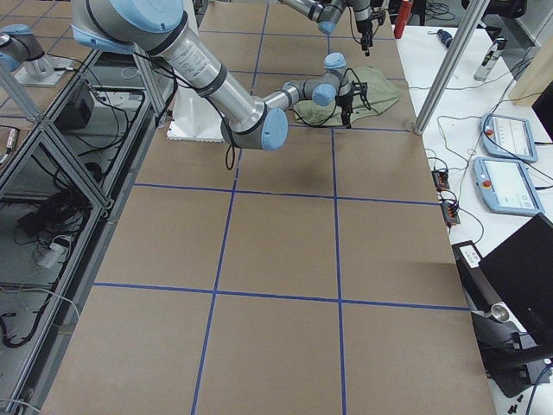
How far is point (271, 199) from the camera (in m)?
1.23
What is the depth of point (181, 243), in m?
1.12
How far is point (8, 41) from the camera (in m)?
1.48
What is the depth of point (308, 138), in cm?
142.0
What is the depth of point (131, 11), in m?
0.54
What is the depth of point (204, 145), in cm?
139.6
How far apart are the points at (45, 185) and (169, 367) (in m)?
1.90
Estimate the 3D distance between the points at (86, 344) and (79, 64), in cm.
159.3
